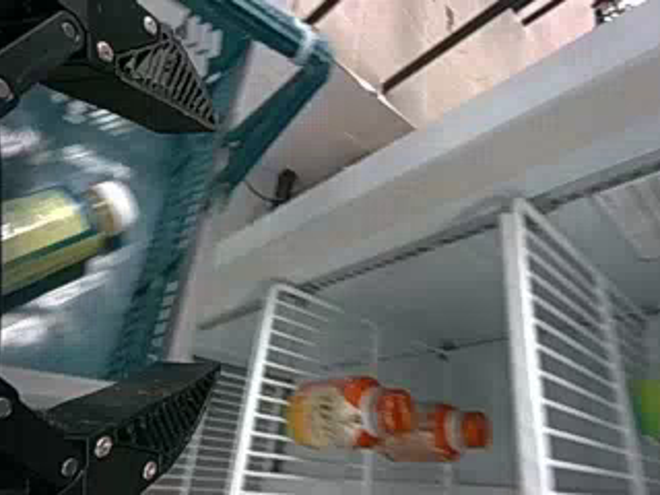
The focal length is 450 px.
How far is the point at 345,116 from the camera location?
50.18 inches

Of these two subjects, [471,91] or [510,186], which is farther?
[471,91]

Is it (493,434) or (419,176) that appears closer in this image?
(419,176)

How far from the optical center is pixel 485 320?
0.556m

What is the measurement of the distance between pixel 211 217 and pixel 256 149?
0.048m

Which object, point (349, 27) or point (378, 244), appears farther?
point (349, 27)

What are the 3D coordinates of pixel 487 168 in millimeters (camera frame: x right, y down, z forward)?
(111, -56, 305)

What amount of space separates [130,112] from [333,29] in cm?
113.2

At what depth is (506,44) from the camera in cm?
213.1

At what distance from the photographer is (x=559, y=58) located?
25.1 centimetres

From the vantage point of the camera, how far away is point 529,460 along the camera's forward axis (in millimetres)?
232

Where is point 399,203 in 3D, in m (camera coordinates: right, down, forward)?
(0.056, -0.036, 0.357)

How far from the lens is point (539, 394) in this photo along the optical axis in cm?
24.6

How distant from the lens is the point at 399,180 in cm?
33.4

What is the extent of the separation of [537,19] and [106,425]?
3.261 meters

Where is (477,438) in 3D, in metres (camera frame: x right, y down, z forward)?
(0.154, 0.200, 0.455)

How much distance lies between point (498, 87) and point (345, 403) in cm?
29.9

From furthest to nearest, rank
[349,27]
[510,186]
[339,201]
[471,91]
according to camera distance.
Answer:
[471,91], [349,27], [339,201], [510,186]

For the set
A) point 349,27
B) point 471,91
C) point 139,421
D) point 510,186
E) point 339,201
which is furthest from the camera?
point 471,91

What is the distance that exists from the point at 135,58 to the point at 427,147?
0.218 metres

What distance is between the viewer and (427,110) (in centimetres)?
137.6

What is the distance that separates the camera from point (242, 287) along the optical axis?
55.0cm

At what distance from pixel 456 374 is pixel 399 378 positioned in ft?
0.345
